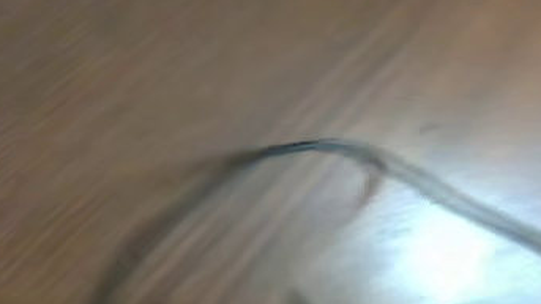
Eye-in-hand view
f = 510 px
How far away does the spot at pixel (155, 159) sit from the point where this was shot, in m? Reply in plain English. From the lens, the spot at pixel (155, 159) is about 0.223 m away.
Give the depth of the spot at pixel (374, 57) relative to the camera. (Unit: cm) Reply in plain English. Looking through the camera, the spot at pixel (374, 57) is about 28.8 cm away.
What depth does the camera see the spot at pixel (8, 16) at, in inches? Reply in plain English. The z-distance from the camera to the spot at pixel (8, 16) is 8.4 in.
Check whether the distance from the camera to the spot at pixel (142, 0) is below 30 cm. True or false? True
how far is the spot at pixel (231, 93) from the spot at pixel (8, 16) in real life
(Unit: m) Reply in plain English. A string stretched from the spot at pixel (8, 16) to the spot at pixel (231, 93) would measure 0.094 m.
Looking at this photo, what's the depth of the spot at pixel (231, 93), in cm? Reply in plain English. The camera is separated from the spot at pixel (231, 93) by 24.5 cm.
